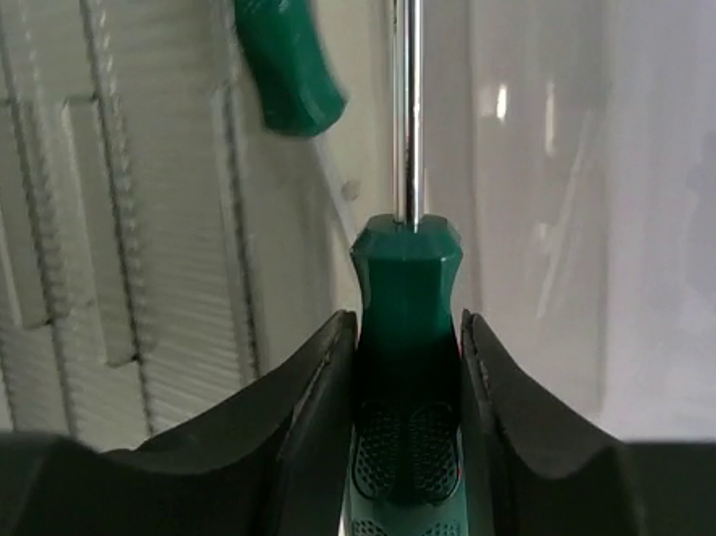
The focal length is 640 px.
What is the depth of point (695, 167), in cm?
34.2
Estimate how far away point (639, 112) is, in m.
0.349
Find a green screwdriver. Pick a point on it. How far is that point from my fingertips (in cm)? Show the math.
Where the fingertips would meet: at (409, 326), depth ~ 14.9 cm
Green screwdriver: at (405, 493), depth ~ 12.7 cm
Ahead = object depth - fingertip depth = 12.7 - 14.9 = -2.2 cm
Right of the fingertips ~ 0.0 cm
Down from the fingertips ~ 3.1 cm
Straight-line distance = sqrt(ahead**2 + right**2 + down**2) = sqrt((-2.2)**2 + 0.0**2 + 3.1**2) = 3.8 cm
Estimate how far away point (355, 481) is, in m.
0.131
